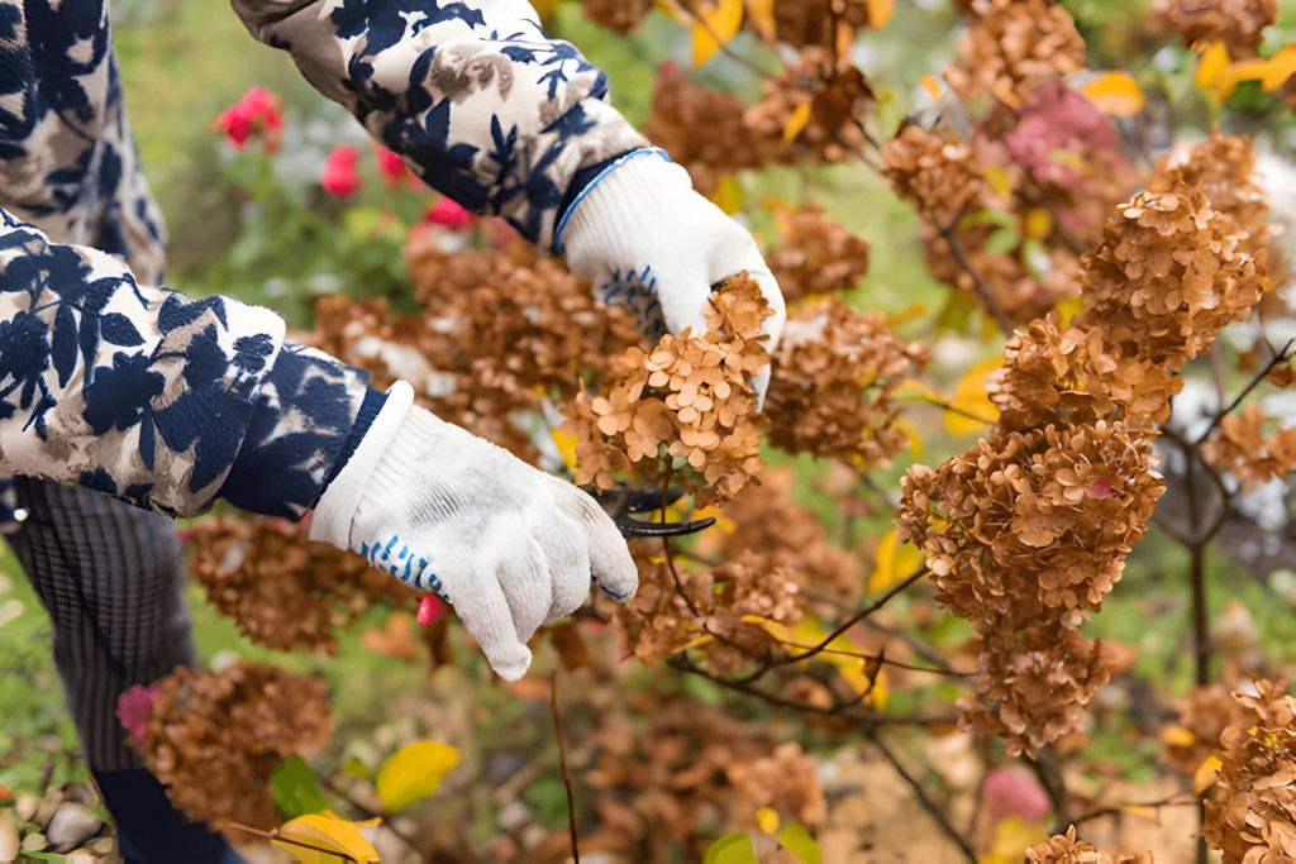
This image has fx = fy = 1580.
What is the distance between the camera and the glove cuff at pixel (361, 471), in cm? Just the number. 84.4
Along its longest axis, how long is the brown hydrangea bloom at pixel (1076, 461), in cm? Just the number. 31.5
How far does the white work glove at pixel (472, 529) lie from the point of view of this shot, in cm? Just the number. 85.6
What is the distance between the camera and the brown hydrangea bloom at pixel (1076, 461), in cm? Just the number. 83.0
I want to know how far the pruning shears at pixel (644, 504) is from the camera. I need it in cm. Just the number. 92.6
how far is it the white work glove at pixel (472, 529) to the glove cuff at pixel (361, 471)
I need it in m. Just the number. 0.067
